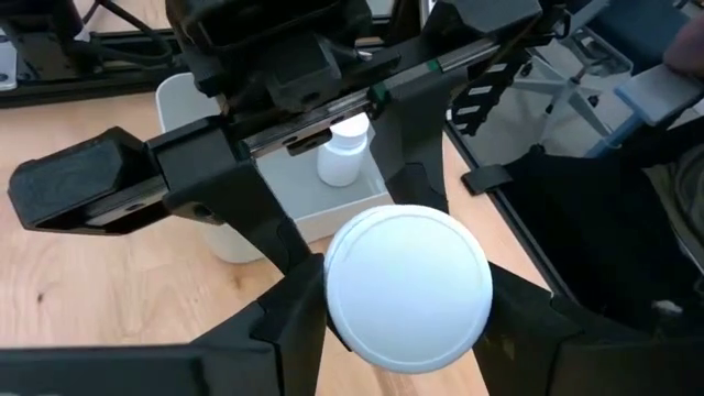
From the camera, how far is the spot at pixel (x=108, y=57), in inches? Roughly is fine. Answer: 13 inches
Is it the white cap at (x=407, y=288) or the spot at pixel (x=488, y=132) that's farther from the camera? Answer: The spot at pixel (x=488, y=132)
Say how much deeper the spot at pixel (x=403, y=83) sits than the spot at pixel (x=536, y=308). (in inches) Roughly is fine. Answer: 2 inches
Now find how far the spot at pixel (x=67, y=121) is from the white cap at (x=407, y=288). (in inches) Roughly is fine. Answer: 15 inches
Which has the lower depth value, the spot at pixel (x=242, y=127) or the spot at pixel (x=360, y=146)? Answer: The spot at pixel (x=242, y=127)
